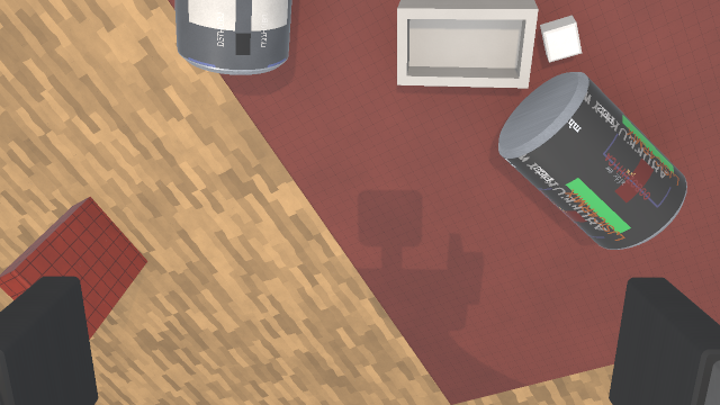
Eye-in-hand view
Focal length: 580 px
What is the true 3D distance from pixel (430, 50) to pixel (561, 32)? 3.4 in
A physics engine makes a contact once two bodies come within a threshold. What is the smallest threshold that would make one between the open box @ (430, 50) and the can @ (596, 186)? 0.5 in
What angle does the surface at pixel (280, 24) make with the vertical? 18°
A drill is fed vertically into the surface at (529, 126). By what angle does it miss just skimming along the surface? 0°
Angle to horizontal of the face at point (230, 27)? 15°
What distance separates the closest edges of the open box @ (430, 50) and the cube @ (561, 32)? 0.2 in
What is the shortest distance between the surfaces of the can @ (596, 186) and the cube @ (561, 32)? 0.4 in
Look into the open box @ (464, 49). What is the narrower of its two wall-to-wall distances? 1.5 in
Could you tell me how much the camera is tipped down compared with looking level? 57°
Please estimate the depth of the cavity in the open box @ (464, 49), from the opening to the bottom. 0.8 in
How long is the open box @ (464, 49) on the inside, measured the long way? 3.0 in
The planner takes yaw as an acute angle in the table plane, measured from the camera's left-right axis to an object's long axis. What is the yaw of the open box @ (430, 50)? 2°
